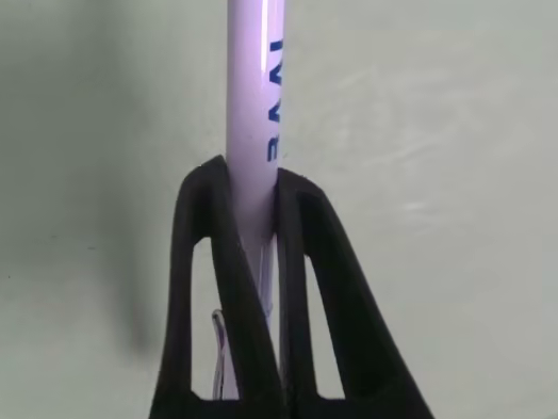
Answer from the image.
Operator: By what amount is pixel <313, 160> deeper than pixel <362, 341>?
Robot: Around 7.8 centimetres.
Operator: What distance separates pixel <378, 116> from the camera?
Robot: Around 18.0 centimetres.
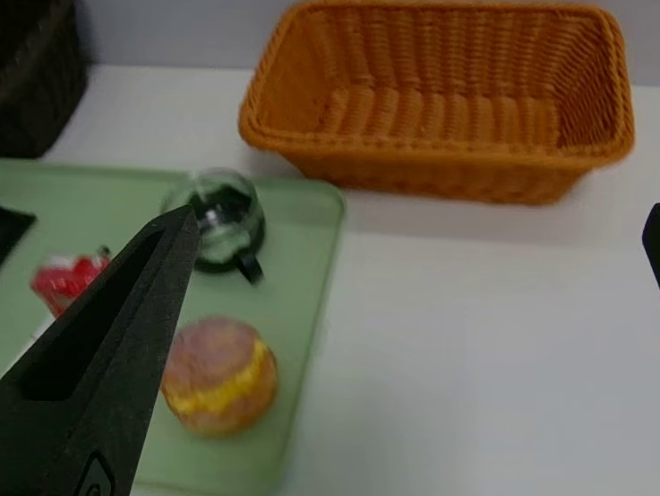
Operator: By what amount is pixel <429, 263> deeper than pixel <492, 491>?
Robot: Around 10.2 centimetres.
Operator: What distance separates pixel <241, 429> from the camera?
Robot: Around 38.4 centimetres.
